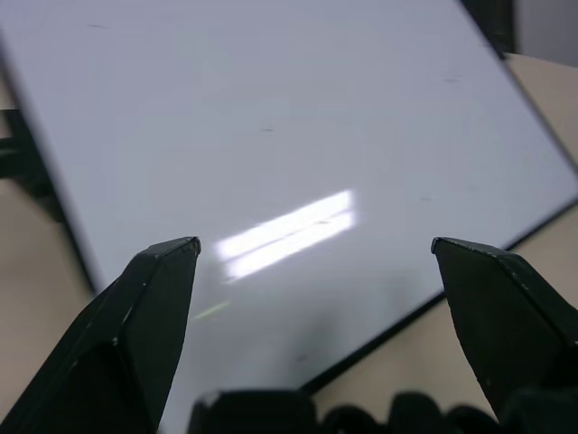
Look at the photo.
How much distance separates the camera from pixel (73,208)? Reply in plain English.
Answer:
Close to 5.1 inches.
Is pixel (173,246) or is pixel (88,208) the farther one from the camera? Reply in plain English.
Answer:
Pixel (88,208) is deeper.
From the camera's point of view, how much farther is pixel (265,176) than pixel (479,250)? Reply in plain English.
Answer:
That's about 2.7 inches.
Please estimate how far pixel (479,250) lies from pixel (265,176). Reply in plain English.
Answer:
My estimate is 3.6 inches.
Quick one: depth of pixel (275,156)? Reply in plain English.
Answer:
It's roughly 6.2 inches from the lens.
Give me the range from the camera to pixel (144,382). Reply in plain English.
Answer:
The camera is 2.7 inches from pixel (144,382).
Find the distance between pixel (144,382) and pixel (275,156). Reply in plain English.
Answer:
Somewhere around 4.3 inches.
